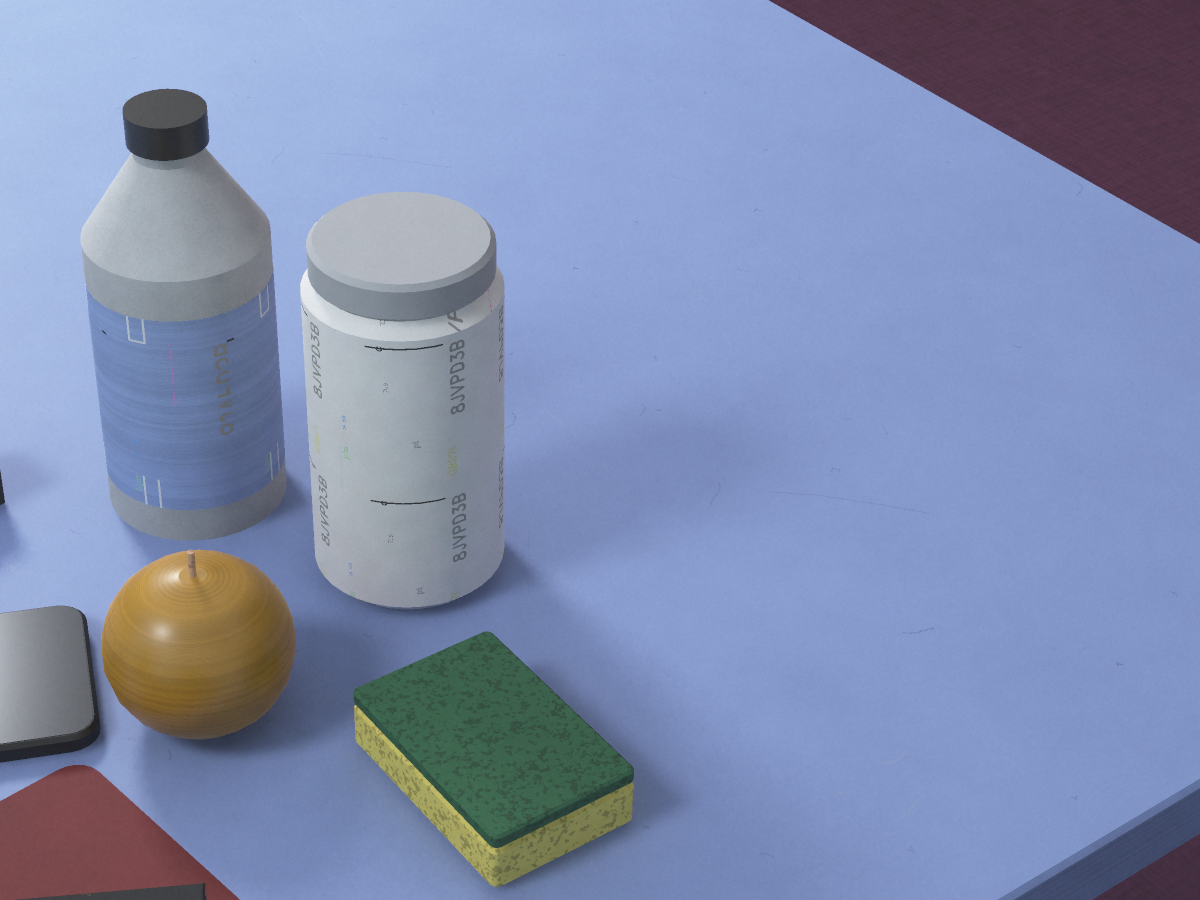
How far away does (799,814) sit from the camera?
84.5 cm

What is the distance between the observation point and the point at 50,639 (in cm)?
89.7

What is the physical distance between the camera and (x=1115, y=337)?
1.091 meters

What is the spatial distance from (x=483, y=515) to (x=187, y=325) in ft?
0.420

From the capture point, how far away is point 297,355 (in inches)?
41.89

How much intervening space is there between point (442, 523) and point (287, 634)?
7.8cm

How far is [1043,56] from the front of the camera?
2869 millimetres

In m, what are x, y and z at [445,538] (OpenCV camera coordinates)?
(-0.056, 0.032, 0.905)

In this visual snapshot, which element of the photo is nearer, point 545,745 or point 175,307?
point 545,745

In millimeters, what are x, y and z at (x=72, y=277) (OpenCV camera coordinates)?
(-236, -77, 1110)

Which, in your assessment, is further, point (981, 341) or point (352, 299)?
point (981, 341)

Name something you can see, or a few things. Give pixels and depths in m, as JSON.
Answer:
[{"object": "bottle", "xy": [184, 332], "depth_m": 0.903}]

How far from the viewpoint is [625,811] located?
833 mm

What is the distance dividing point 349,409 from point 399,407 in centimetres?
1.9

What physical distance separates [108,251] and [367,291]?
0.112 metres

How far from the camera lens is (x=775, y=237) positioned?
3.782 ft

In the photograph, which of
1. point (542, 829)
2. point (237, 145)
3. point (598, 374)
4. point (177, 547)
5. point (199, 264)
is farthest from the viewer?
point (237, 145)

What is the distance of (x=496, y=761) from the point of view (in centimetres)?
82.7
